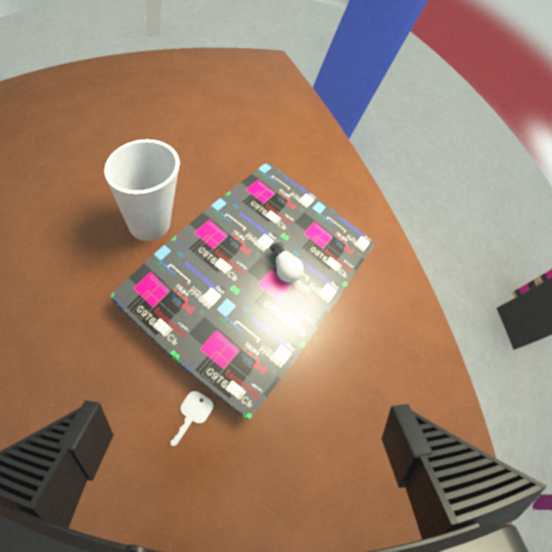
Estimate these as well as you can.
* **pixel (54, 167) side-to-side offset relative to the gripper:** 274 mm left.
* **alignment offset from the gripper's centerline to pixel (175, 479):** 76 mm left; 166 mm down.
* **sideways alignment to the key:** 60 mm left.
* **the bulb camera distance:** 298 mm.
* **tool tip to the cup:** 282 mm.
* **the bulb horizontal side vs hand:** Right.
